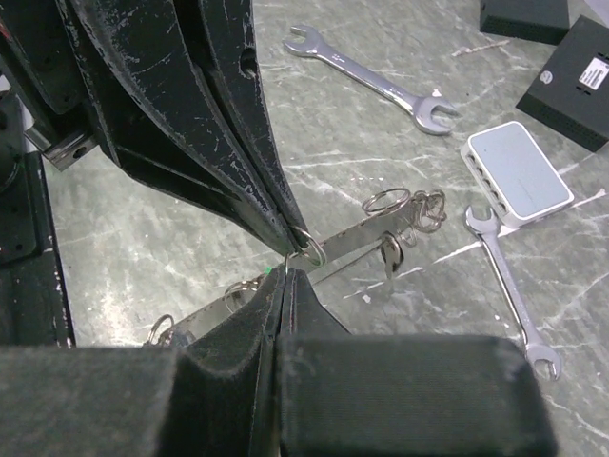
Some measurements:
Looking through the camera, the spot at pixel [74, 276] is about 0.38m away.
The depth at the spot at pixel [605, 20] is 0.54m.
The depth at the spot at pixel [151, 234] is 0.40m.
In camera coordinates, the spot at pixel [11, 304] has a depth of 0.37m.
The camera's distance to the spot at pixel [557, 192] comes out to 0.41m.
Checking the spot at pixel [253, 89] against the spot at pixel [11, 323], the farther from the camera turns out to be the spot at pixel [11, 323].
